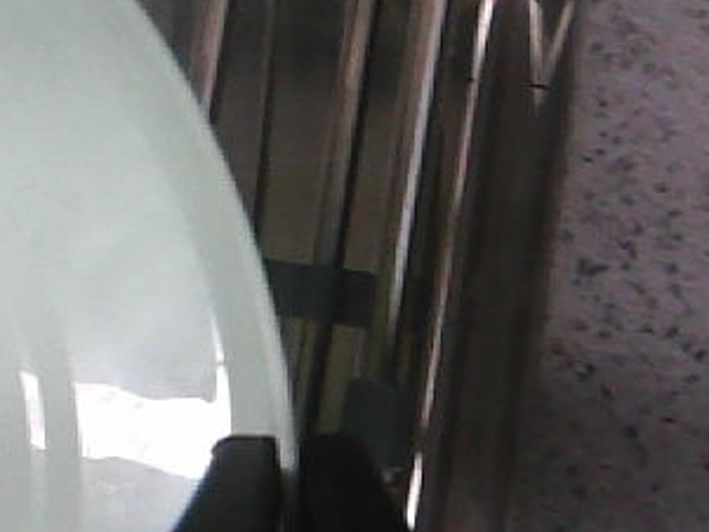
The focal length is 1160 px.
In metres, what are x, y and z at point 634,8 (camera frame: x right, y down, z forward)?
(0.048, -0.045, 0.204)

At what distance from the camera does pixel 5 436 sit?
0.511ft

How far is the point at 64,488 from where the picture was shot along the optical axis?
0.502 feet

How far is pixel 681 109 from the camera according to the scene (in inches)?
7.95

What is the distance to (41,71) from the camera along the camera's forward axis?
15.4 cm

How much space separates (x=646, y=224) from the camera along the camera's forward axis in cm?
20.0

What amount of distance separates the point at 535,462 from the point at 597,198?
0.150 feet

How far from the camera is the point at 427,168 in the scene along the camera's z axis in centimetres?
21.2

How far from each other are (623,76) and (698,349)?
0.158 feet

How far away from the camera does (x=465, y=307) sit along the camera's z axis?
0.696 feet

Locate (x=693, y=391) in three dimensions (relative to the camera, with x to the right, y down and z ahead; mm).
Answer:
(55, 20, 195)

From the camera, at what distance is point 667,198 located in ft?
0.656

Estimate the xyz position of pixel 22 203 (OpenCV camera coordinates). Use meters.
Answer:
(-0.045, -0.008, 0.156)

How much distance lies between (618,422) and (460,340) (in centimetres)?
3.0

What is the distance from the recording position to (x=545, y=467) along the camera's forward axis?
19.6cm

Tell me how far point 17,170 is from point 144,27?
29mm
